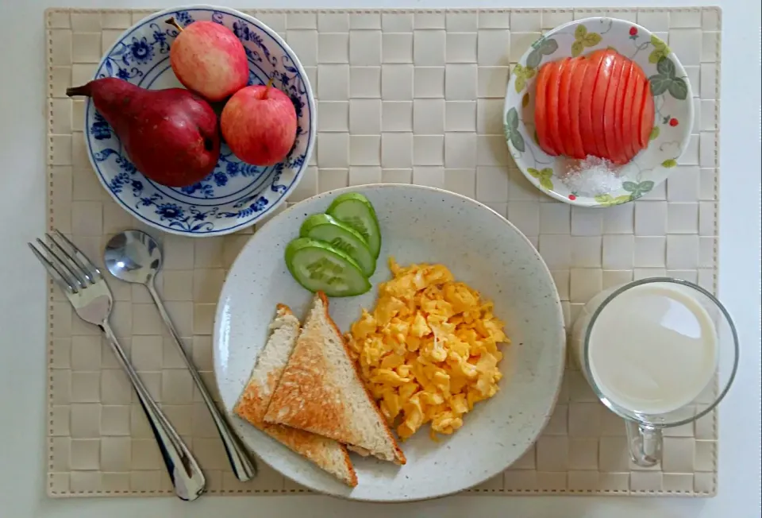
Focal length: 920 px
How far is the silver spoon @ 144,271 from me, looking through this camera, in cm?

61.5 centimetres

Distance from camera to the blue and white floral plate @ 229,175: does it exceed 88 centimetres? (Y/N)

N

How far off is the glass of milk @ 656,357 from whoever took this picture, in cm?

56.1 centimetres

